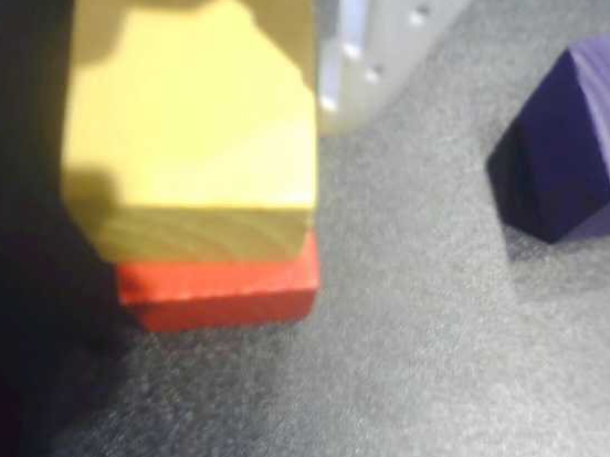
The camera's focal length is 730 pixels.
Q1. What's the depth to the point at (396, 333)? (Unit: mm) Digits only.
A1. 45

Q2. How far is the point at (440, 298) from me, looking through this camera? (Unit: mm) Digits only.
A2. 46

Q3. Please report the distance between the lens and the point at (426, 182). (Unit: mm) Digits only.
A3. 48

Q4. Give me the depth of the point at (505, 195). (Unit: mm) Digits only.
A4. 48

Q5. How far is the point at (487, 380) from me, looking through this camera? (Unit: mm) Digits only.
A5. 44

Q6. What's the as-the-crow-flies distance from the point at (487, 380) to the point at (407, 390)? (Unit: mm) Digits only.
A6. 5

